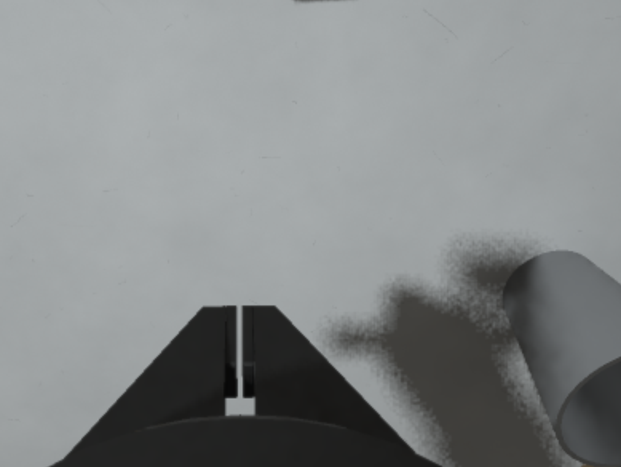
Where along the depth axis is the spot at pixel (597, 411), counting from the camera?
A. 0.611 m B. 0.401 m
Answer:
B
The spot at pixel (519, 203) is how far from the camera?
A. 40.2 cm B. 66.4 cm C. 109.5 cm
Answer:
A
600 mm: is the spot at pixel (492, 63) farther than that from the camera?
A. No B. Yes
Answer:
A
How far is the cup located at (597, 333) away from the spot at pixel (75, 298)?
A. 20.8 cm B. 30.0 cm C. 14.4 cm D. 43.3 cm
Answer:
B
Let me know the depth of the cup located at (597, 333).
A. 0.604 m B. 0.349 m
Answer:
B
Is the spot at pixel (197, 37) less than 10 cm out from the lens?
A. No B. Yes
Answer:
A
